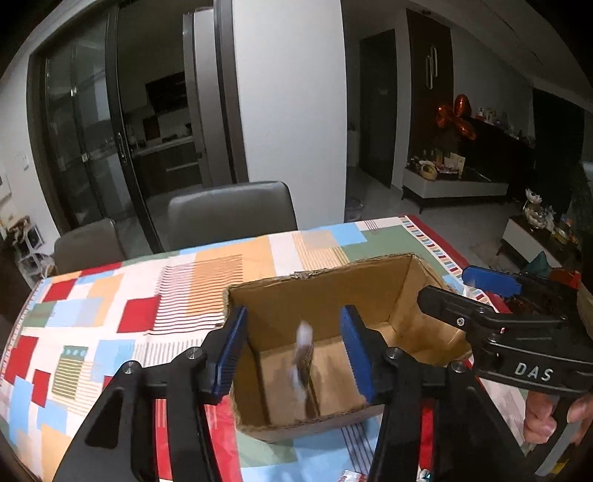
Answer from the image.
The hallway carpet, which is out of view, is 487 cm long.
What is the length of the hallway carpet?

487 cm

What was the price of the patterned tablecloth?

The photo cannot show its price.

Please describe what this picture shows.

Black grippers with blue tips are held around an open cardboard box on a table with a colourful patchwork cloth, with dark chairs and a home interior behind it.

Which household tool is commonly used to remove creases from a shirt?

A clothes iron

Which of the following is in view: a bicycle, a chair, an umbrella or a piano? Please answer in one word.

Chair

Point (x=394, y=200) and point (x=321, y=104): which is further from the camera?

Looks like point (x=394, y=200).

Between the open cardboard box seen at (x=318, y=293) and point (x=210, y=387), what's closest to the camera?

Point (x=210, y=387) is nearer the lens.

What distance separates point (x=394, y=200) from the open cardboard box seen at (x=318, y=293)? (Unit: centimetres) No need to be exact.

That's roughly 248cm.

